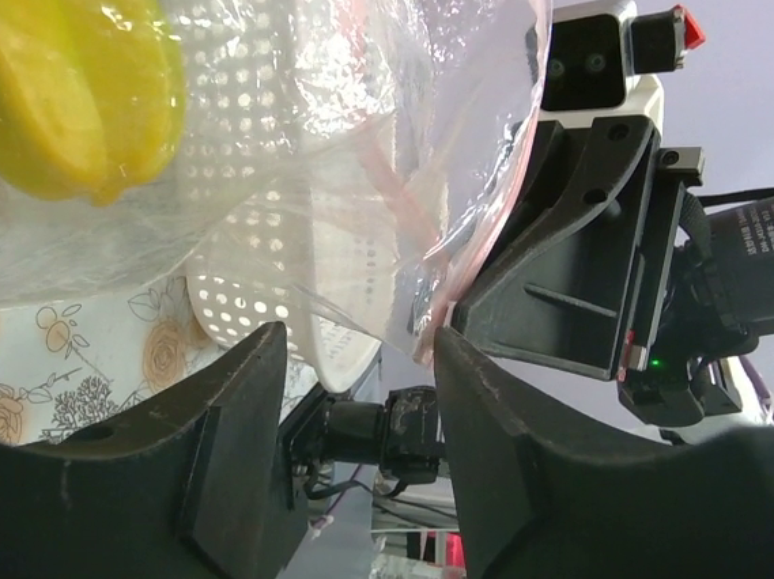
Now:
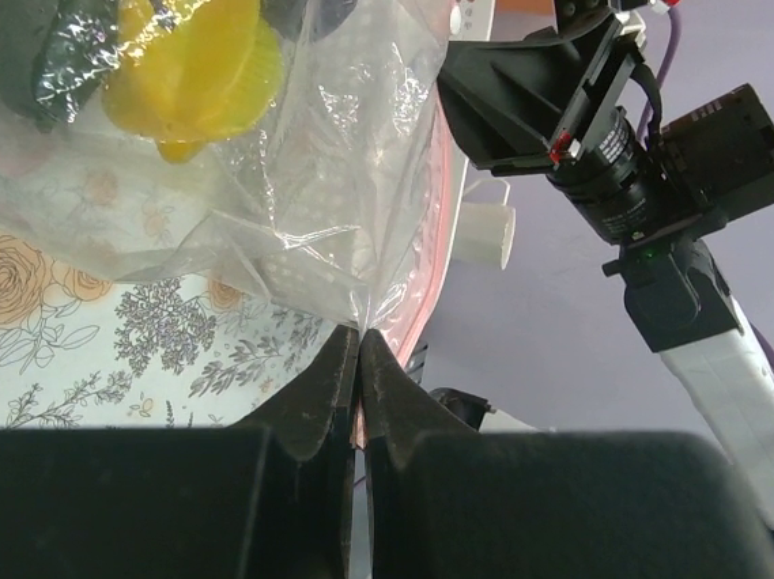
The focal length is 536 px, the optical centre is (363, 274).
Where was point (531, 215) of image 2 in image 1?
hidden
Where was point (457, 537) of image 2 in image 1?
on the gripper
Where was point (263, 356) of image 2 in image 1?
hidden
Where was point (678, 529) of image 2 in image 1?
on the gripper
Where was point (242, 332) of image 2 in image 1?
hidden
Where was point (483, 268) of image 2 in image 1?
hidden
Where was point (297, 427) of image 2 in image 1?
on the gripper
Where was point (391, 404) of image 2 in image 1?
on the gripper
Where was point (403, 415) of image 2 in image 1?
on the gripper
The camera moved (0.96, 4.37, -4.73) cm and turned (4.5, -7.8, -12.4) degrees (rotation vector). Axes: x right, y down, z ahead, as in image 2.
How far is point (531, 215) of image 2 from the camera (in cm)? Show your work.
In image 1: hidden, so can't triangulate
Estimated depth ≈ 78.5 cm
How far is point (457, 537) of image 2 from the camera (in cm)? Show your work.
In image 1: it moves with the camera, so can't triangulate
Estimated depth ≈ 2.9 cm
